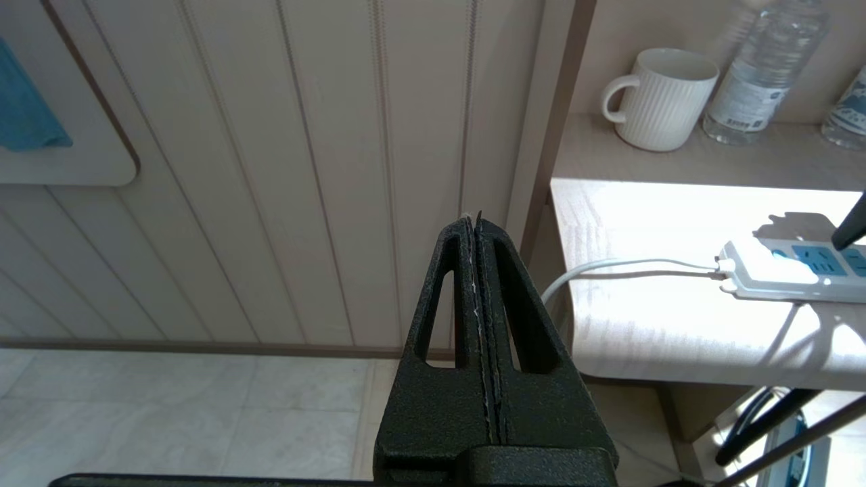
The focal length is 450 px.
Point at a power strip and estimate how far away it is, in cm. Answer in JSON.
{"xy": [774, 269], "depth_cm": 42.1}
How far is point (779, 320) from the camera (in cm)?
41.4
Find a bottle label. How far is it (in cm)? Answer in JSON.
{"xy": [747, 102], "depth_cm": 57.1}
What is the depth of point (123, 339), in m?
1.26
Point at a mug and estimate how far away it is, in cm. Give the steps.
Pixel: (672, 103)
Edge pixels: (631, 144), (678, 49)
Span in pixels = √((678 − 631)² + (144 − 49)²) = 106 px
Actual span ≈ 13.3 cm
Depth = focal length × actual span ÷ span in pixels = 450 × 13.3 ÷ 106 = 56.5 cm
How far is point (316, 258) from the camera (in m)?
0.99
